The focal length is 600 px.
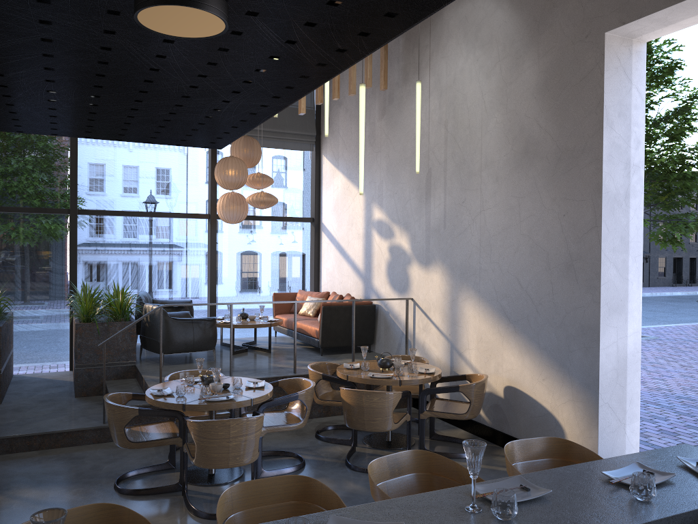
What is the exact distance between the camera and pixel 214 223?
9.82 metres

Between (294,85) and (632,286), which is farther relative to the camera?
(632,286)

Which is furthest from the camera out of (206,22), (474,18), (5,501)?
(474,18)

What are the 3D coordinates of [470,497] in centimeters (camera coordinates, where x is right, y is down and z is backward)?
(43, 84, -216)

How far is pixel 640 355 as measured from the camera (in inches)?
208

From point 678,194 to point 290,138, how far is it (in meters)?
9.99

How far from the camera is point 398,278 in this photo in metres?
8.12

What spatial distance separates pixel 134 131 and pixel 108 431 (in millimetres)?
5306

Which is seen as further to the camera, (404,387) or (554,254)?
(404,387)

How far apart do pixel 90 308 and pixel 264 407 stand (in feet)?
11.1

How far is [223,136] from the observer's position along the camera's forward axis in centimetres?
175

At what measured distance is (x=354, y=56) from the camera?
3.38 ft

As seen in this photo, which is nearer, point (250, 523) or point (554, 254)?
point (250, 523)

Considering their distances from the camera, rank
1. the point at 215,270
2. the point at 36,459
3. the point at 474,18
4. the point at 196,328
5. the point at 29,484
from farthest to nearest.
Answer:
the point at 215,270, the point at 196,328, the point at 474,18, the point at 36,459, the point at 29,484

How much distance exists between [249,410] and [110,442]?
1474mm

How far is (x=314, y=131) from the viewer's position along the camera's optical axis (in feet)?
34.4

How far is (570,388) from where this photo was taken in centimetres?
536

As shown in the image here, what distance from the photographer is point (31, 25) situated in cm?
90

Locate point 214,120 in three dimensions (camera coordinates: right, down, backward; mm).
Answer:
(-344, -361, -1543)

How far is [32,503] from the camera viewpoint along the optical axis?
4.70 meters

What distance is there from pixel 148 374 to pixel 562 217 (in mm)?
4833

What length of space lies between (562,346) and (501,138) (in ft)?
7.22

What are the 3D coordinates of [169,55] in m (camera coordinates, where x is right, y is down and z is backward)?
(-0.31, -0.35, -1.04)
